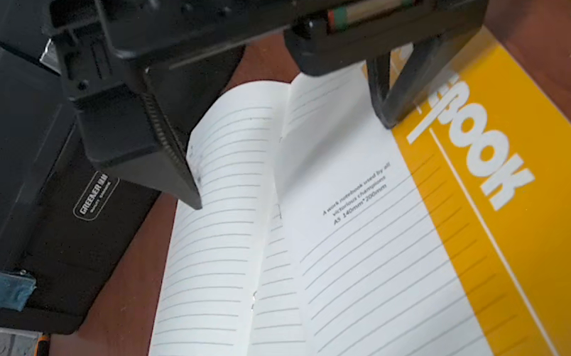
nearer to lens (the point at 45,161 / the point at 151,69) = The point at 151,69
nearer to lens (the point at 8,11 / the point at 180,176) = The point at 180,176
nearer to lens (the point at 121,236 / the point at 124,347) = The point at 124,347
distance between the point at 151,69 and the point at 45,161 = 37.1 cm
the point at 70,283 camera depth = 55.2 cm
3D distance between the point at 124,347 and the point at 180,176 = 33.0 cm
